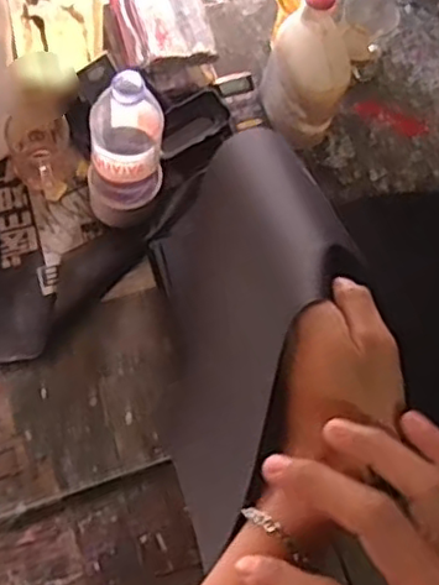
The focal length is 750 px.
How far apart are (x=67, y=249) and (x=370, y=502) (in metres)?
0.558

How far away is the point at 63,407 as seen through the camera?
0.773 metres

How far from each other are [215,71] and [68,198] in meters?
0.243

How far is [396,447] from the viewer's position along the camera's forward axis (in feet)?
1.101

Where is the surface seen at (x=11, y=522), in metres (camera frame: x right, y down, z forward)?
(-0.202, 0.221, 0.739)

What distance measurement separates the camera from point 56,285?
800mm

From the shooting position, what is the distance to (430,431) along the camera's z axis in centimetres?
36.0

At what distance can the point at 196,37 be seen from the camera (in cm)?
86.4

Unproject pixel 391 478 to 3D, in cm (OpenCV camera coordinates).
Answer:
(7.1, 7.6, 33.4)

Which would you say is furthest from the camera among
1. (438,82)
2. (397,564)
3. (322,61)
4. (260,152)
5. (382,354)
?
(438,82)

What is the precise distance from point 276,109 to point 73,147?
23.8 centimetres

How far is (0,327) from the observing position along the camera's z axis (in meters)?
0.781

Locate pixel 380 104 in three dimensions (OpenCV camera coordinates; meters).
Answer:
(0.199, -0.234, 0.934)

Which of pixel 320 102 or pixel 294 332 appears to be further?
pixel 320 102

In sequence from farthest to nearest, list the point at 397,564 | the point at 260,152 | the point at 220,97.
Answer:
the point at 220,97 → the point at 260,152 → the point at 397,564

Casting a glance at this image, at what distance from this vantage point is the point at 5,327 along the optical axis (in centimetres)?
78.2

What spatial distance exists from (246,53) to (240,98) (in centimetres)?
7.3

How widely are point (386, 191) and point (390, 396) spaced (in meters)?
0.579

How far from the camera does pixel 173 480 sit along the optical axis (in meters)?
0.770

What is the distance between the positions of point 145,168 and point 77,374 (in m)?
0.226

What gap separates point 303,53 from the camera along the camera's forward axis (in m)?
0.774

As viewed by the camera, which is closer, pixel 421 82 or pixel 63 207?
pixel 63 207

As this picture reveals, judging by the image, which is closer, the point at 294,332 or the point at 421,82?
the point at 294,332
